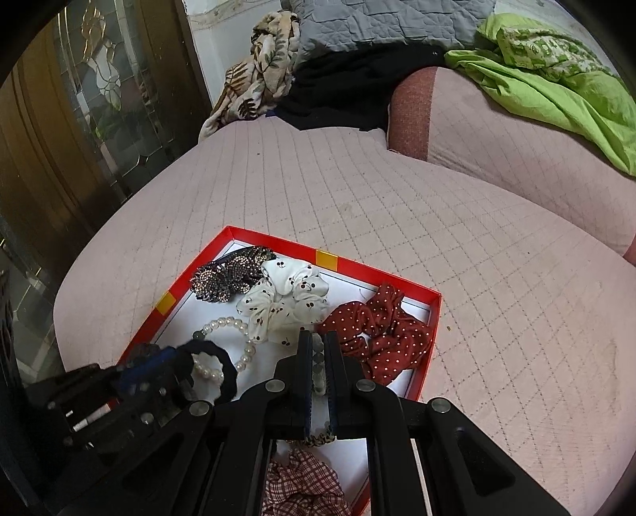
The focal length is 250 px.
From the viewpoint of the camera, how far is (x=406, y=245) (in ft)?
0.944

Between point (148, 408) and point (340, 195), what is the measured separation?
1.166 feet

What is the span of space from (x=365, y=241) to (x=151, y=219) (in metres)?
0.404

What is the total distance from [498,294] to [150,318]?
1.309 ft

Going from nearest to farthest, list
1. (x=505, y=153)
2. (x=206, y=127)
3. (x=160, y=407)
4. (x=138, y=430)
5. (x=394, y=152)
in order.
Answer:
(x=138, y=430) → (x=160, y=407) → (x=505, y=153) → (x=394, y=152) → (x=206, y=127)

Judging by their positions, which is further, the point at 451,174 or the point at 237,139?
the point at 237,139

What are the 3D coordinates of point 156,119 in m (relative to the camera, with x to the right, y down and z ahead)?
(-0.646, -0.638, 0.696)

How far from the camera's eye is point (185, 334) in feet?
0.771

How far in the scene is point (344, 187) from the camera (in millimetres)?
374

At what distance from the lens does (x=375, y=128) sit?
518 mm

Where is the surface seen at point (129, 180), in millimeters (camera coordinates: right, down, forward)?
(-739, -376, 718)

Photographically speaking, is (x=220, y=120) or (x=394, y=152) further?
(x=220, y=120)

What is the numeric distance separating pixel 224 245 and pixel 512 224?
43.8cm

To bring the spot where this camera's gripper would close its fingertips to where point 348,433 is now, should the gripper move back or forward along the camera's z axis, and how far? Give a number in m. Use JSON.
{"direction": "back", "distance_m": 0.068}

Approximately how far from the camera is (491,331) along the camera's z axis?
206mm

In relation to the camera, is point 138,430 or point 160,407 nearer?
point 138,430

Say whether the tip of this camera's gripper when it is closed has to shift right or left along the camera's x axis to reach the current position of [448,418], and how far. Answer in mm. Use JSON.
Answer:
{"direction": "right", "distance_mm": 37}

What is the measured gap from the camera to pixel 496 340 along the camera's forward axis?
199 mm

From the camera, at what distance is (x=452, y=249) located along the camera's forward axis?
10.91 inches

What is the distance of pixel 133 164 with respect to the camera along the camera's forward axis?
2.309ft

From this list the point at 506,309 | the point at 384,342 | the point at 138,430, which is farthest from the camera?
the point at 506,309

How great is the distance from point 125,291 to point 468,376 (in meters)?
0.451

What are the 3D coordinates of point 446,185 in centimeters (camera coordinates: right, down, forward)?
(23.1, -15.6, 36.3)

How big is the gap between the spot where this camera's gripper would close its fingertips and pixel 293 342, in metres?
0.076

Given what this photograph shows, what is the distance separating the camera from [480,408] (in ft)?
0.532

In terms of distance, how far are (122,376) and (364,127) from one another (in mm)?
628

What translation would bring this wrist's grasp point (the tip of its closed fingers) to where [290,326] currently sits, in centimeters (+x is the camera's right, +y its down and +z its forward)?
(-2.0, 0.6, 6.7)
